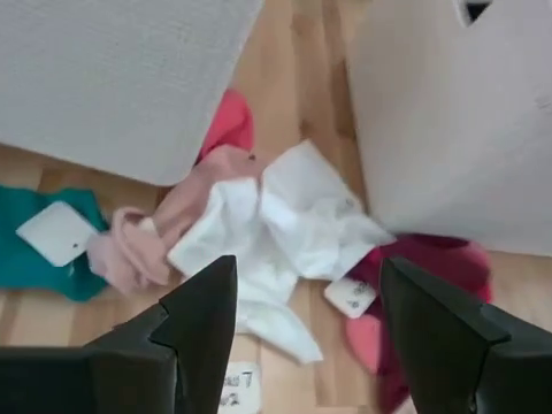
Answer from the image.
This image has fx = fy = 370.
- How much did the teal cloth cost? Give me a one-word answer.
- Unknown
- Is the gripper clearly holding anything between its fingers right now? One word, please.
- No
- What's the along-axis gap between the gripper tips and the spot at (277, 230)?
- 0.166 m.
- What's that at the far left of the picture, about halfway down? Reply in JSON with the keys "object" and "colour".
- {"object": "piece of fabric with a pale tag on it", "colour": "teal"}
